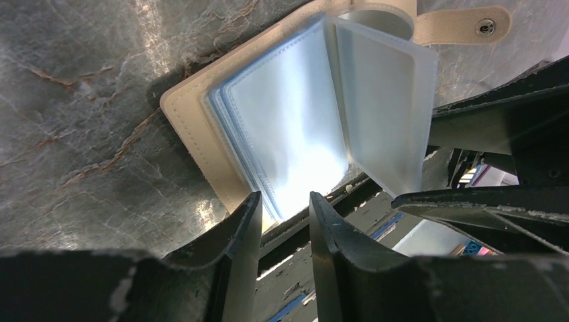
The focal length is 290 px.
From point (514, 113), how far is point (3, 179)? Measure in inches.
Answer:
Straight line: 7.6 in.
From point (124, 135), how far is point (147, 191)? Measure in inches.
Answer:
Straight line: 1.0 in.
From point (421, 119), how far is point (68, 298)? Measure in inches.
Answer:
Straight line: 5.2 in.
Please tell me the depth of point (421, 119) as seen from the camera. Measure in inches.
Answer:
5.0 in or so.
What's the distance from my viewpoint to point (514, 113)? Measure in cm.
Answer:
Close to 12.8 cm.
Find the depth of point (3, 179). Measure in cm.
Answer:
8.6 cm, roughly.
